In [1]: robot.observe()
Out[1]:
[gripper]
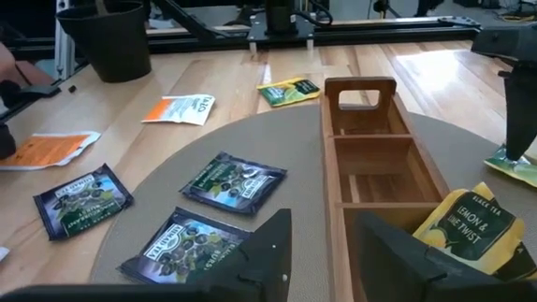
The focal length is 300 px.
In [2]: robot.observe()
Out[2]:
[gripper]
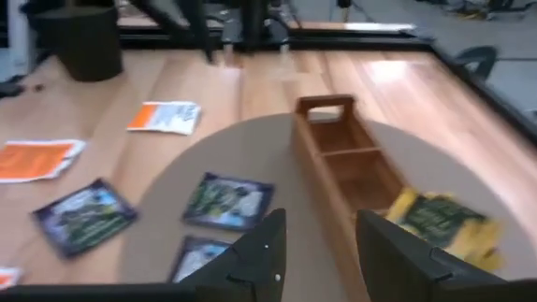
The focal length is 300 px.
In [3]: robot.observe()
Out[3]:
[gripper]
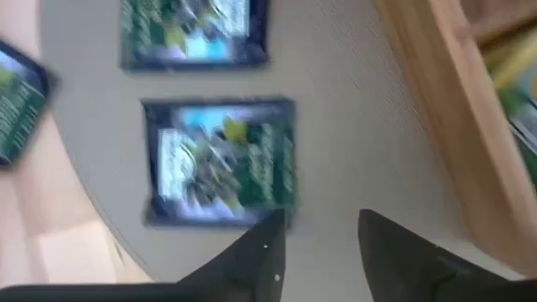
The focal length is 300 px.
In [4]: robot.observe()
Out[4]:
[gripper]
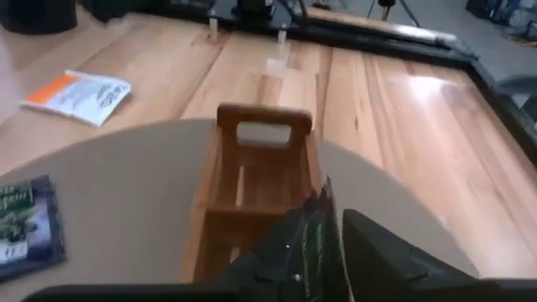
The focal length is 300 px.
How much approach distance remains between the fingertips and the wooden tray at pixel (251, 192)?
120mm
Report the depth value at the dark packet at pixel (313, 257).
96mm
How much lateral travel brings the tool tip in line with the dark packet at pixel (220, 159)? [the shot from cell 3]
left by 48mm
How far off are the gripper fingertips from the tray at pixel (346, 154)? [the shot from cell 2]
189mm
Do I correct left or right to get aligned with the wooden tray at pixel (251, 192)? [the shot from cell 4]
left
